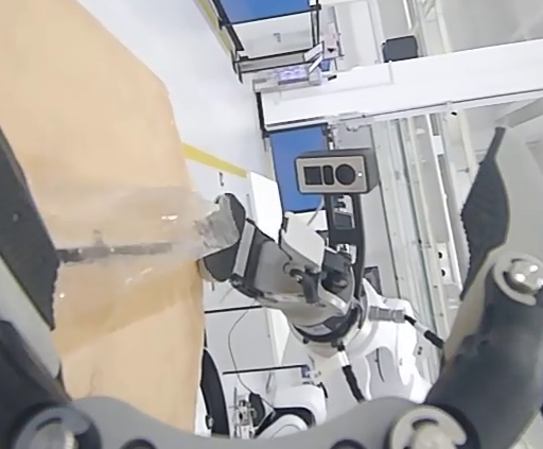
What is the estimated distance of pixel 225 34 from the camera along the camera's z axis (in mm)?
5628

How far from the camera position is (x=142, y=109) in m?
0.313

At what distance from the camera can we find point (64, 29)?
0.213 m

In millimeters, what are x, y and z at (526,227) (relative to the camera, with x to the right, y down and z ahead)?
(42, 0, 86)

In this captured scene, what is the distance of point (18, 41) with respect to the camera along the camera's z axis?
17.7 cm

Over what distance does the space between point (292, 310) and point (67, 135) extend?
0.804ft

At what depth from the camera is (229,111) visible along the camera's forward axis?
5660mm

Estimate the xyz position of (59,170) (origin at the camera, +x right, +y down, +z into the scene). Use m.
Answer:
(-0.088, -0.022, 0.208)

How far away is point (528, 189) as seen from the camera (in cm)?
9.1

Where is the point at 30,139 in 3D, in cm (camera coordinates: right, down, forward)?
(-9.2, -3.1, 18.6)

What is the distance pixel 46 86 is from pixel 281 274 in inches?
8.91

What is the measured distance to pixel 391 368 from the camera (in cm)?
46.2

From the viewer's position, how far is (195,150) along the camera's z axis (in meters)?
3.866

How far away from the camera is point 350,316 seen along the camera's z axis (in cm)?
42.6
